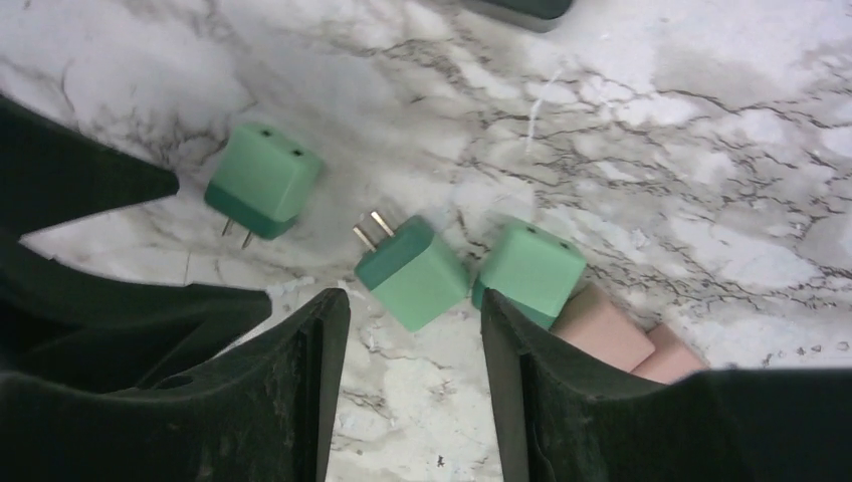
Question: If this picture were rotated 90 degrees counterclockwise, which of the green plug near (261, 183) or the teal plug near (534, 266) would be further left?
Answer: The green plug

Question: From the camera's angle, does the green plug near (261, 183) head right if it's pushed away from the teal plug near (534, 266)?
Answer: No

